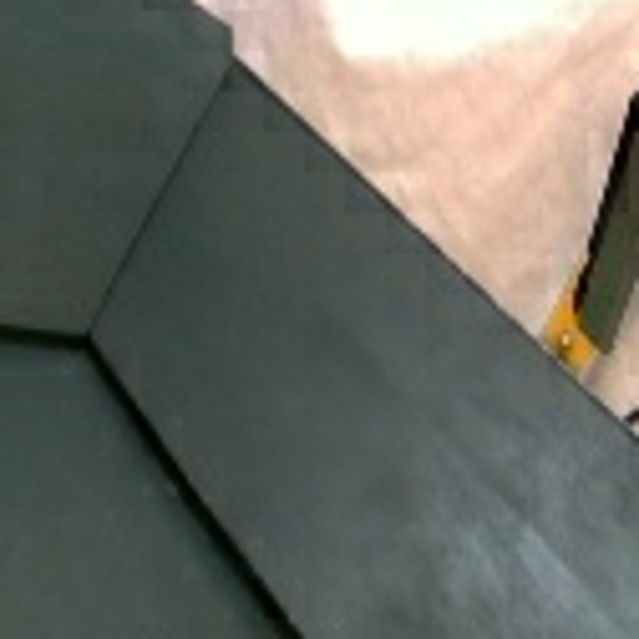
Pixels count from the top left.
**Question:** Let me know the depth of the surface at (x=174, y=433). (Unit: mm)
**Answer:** 460mm

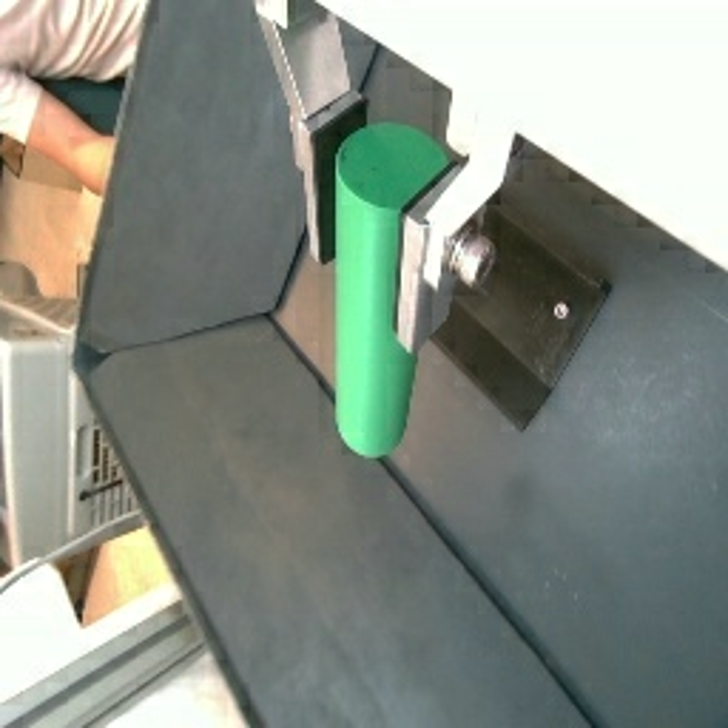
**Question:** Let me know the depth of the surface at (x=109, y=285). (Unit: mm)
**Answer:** 518mm

